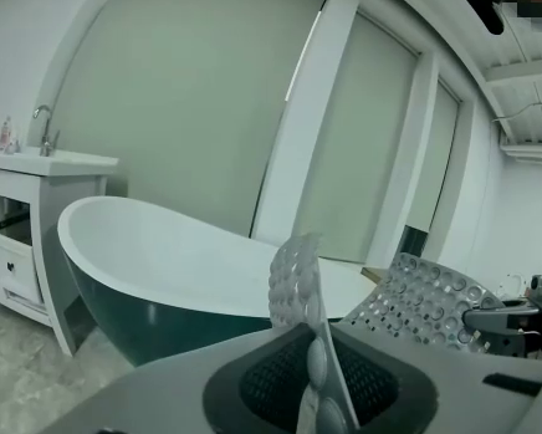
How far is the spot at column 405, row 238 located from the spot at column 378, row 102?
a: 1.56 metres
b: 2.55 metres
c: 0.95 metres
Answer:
a: 1.56 metres
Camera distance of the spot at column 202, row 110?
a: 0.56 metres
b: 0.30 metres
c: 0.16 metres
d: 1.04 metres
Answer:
d: 1.04 metres
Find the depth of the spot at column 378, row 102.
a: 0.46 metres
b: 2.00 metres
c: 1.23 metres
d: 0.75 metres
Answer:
c: 1.23 metres
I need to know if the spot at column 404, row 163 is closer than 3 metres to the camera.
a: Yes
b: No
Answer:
a: Yes
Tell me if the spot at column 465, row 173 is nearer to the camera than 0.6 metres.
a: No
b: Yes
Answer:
a: No
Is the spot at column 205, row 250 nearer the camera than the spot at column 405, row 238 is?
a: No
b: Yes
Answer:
b: Yes
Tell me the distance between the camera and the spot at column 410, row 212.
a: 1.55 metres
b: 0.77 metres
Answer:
a: 1.55 metres
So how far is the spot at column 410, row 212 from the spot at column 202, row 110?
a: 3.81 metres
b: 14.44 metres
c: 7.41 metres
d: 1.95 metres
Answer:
d: 1.95 metres
